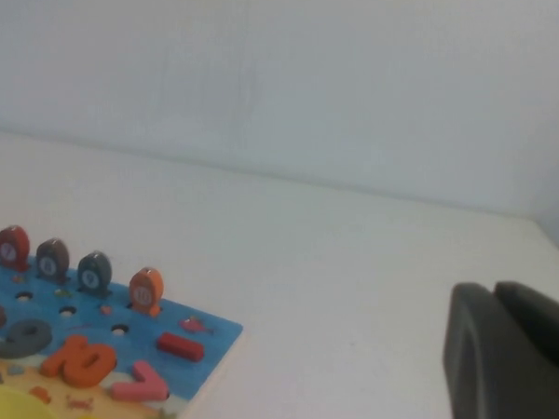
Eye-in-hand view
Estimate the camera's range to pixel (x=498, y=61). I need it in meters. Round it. 0.71 meters
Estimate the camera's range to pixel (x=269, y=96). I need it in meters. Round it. 0.75 meters
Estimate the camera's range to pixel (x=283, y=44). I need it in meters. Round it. 0.72 meters
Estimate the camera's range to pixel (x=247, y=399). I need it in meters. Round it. 0.38 meters
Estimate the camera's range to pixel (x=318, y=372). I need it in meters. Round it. 0.42 meters
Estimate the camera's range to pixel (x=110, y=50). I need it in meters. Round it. 0.74 meters
